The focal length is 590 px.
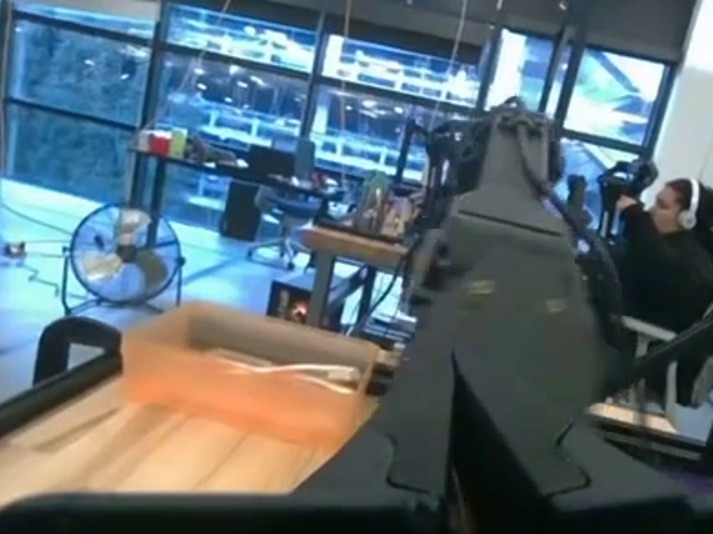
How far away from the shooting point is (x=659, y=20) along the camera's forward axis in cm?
418.5

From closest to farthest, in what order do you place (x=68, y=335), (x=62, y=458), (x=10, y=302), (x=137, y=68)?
1. (x=62, y=458)
2. (x=68, y=335)
3. (x=10, y=302)
4. (x=137, y=68)

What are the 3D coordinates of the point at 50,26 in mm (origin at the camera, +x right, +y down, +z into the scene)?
(-2402, -1902, 4832)

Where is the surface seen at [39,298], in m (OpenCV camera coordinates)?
(-1.719, 0.174, 3.341)

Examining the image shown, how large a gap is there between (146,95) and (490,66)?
8.799ft

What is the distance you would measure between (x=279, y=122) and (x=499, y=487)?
4.764 metres

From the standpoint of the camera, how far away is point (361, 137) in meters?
4.561

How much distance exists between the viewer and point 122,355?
62.3 cm

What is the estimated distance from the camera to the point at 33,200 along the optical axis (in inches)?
186.17

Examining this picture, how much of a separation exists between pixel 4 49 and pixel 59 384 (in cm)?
531.0

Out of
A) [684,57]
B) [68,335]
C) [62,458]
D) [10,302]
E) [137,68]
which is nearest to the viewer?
[62,458]

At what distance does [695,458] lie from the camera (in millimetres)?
708

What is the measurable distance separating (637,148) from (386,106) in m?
1.969

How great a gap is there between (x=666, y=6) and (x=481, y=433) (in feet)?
16.641

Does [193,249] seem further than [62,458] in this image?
Yes

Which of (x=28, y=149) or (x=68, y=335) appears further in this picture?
(x=28, y=149)

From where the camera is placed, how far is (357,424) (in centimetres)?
67.1

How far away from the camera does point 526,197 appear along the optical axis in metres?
0.326

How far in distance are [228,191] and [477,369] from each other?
4673 millimetres

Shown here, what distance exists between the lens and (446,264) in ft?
0.872

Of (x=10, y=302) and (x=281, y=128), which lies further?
(x=281, y=128)

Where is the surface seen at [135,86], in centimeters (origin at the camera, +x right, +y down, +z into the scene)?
(-172.0, -142.2, 477.2)

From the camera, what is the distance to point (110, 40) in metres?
4.762
